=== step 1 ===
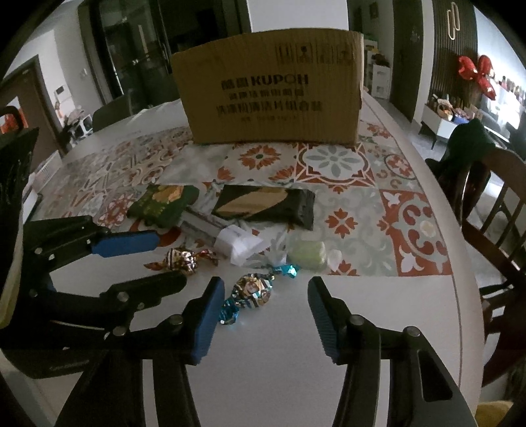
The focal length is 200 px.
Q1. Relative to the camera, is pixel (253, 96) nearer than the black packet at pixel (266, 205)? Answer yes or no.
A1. No.

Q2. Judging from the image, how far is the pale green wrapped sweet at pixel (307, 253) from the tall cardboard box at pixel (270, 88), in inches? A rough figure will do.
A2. 7 inches.

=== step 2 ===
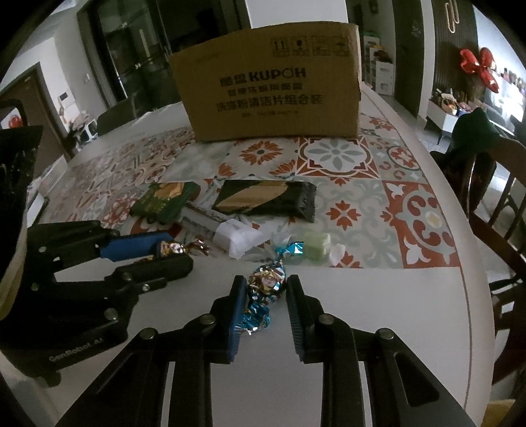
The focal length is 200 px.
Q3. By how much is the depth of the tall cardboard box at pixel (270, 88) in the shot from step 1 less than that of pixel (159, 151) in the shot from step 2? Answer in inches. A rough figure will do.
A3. 5 inches.

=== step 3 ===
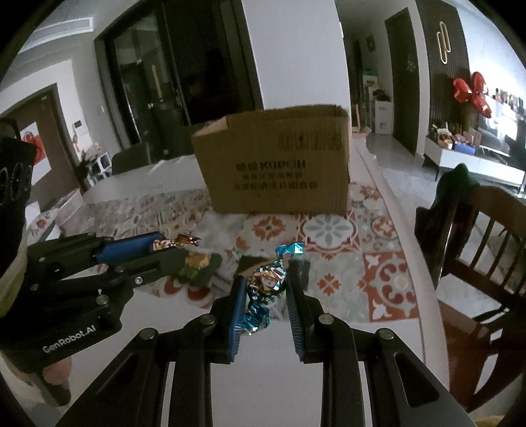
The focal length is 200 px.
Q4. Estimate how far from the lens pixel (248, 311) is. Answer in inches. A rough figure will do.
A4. 4 inches.

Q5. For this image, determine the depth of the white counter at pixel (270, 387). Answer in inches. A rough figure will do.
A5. 6 inches.

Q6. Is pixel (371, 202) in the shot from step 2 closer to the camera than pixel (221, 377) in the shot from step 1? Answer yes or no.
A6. No.

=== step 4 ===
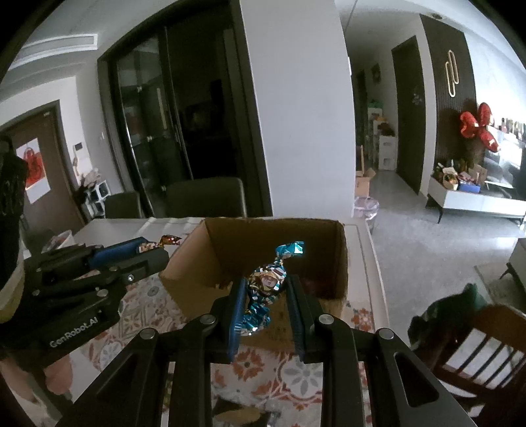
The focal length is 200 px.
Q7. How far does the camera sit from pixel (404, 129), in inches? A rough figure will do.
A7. 87 inches.

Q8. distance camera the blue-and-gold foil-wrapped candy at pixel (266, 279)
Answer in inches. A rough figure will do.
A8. 4 inches.

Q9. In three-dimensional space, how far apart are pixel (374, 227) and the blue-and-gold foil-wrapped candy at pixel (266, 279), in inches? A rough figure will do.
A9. 73 inches.

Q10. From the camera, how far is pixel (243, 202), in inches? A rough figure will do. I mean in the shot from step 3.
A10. 13 inches.

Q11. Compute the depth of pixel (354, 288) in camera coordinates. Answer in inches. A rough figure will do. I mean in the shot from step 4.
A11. 14 inches.

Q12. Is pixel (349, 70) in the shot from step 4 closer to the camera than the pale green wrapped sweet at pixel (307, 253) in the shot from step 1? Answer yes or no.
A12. No.

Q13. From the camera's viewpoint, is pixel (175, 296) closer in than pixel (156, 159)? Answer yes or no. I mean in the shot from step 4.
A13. Yes.

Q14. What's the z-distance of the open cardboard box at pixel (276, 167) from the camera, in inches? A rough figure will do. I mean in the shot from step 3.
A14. 11 inches.

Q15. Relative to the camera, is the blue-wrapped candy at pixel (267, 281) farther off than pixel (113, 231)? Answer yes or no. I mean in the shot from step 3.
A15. No.

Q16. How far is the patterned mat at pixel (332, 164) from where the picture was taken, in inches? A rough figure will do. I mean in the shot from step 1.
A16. 8 inches.

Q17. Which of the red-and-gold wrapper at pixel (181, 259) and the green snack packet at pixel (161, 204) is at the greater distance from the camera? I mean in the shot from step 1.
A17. The green snack packet.

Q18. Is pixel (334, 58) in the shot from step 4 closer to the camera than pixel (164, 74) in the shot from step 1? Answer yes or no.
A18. Yes.

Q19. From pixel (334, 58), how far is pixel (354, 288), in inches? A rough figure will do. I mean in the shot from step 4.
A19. 48 inches.

